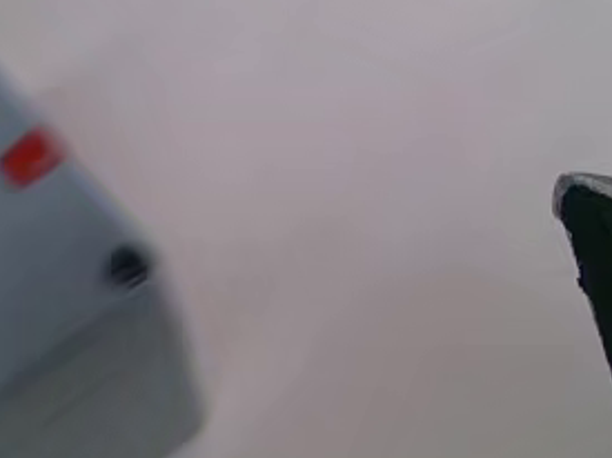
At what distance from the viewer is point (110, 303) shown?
12.2 centimetres

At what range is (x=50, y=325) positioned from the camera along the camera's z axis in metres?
0.119

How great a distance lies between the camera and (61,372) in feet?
0.402

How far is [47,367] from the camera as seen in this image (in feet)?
0.390

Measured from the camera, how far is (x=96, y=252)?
12.7cm

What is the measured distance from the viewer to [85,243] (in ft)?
0.420

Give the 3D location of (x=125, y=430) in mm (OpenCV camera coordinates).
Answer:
(-31, 35, 151)

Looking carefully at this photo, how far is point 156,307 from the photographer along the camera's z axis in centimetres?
13.3

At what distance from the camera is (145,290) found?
0.127 m

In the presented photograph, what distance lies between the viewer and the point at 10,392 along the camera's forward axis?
11.6 cm
